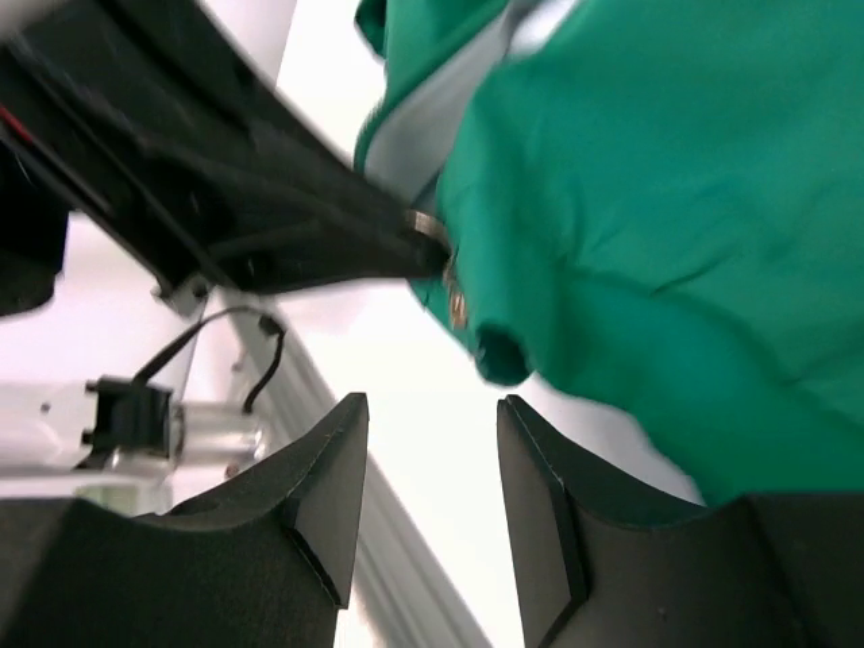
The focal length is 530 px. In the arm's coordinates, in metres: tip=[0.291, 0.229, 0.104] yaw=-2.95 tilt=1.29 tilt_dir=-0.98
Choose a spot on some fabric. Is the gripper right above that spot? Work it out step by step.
Fabric: at (694, 290)
Spot straight below the gripper: (656, 420)
Gap right in the picture ≈ 0.032 m
Gap up in the picture ≈ 0.043 m
Picture right, in the arm's axes = (cos(yaw), sin(yaw)) = (cos(-2.95), sin(-2.95)) = (-0.982, -0.190)
Picture up, in the arm's axes = (-sin(yaw), cos(yaw)) = (0.190, -0.982)
Move = gap right × picture right + gap up × picture up = 0.032 × (-0.982, -0.190) + 0.043 × (0.190, -0.982) = (-0.023, -0.048) m
New position = tip + move = (0.291, 0.229) + (-0.023, -0.048) = (0.268, 0.181) m
Length of the move = √((-0.023)² + (-0.048)²) = 0.053 m
Lined up (within 0.02 m)? 0.053 ≥ 0.02, so no
